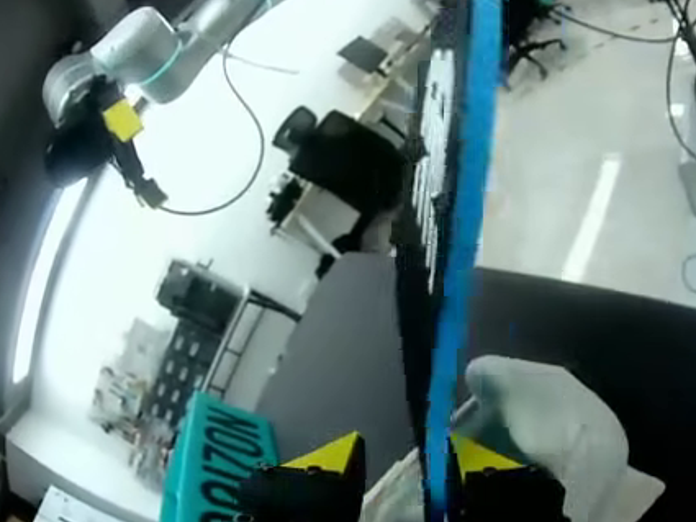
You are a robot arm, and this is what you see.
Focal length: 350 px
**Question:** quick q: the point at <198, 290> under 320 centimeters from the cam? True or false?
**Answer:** True.

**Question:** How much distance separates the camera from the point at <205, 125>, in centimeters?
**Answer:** 263.4 centimeters.

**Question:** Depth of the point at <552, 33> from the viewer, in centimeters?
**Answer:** 217.7 centimeters.

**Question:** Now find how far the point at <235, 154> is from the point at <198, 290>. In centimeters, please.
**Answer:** 115.2 centimeters.

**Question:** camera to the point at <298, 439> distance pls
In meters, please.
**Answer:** 0.468 meters.

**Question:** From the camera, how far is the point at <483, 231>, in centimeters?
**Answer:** 166.7 centimeters.

